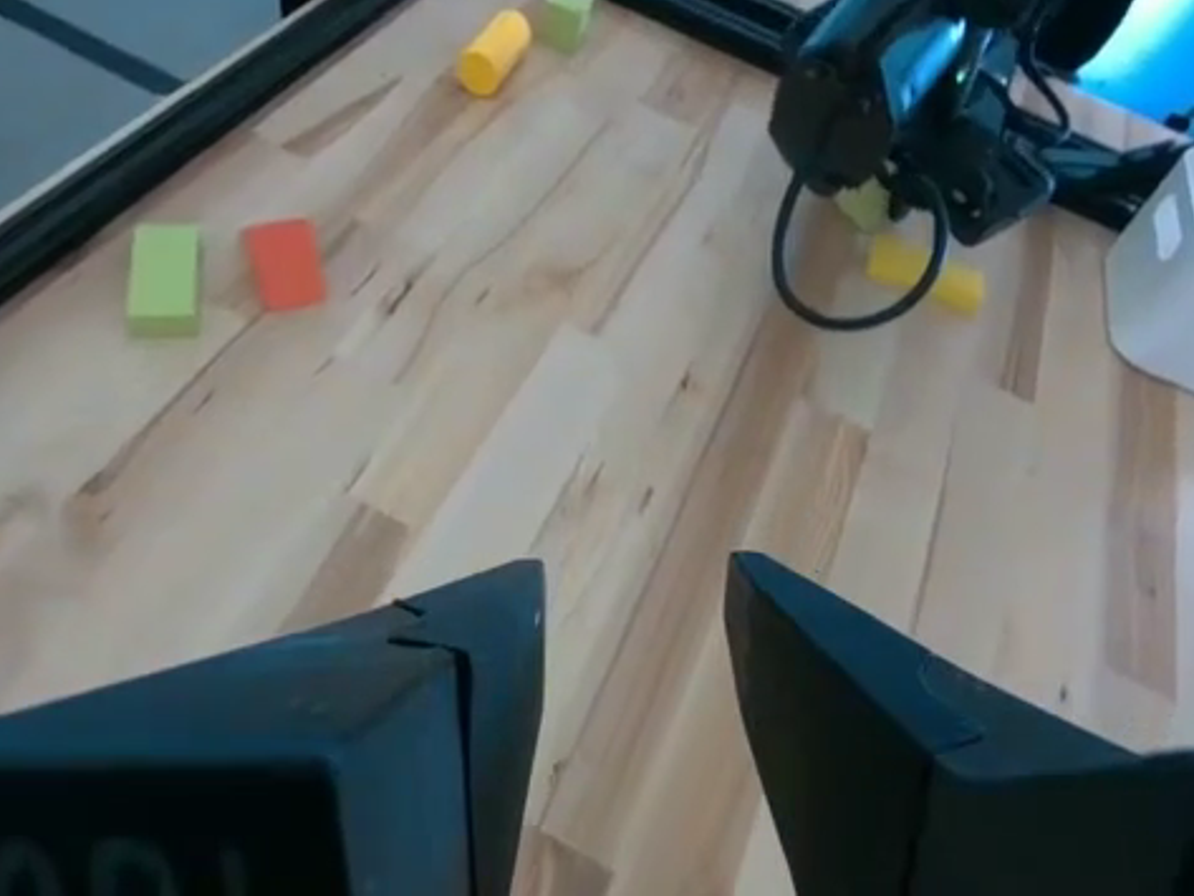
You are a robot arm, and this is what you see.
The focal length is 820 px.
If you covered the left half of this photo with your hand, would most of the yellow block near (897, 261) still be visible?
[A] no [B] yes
B
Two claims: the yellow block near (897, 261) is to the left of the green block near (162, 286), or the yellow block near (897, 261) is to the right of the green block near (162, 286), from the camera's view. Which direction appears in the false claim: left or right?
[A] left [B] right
A
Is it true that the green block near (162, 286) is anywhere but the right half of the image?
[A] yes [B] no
A
